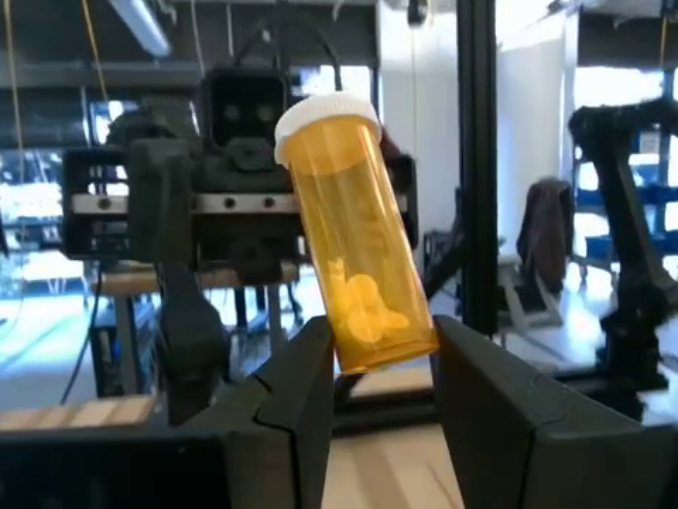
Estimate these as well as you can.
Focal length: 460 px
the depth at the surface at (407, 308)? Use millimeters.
102 millimeters from the camera.

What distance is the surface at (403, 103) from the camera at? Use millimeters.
The depth is 4639 millimeters.

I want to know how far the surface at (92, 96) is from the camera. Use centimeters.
Its depth is about 395.7 centimeters.

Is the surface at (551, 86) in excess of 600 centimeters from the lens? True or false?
False.

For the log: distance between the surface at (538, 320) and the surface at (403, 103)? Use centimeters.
307.7 centimeters or so.

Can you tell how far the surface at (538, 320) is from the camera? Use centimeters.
Somewhere near 219.0 centimeters.

